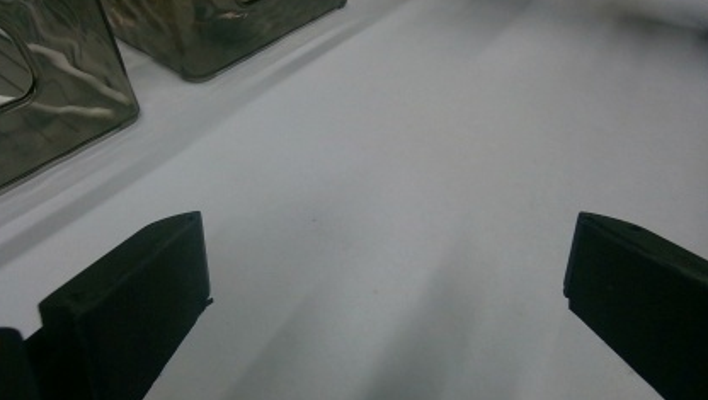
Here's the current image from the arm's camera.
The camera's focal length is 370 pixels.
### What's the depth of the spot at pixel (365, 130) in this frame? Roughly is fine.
Close to 8 in.

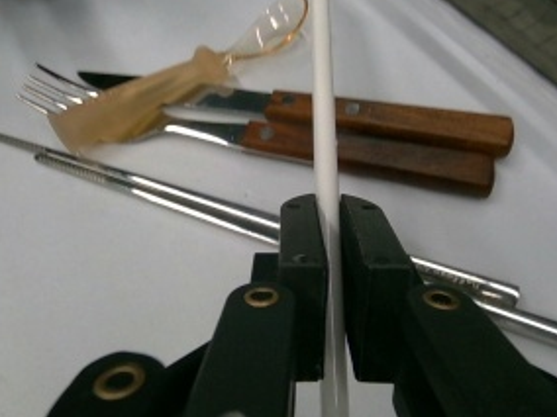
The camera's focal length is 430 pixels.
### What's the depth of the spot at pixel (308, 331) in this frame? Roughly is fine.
Close to 3 in.

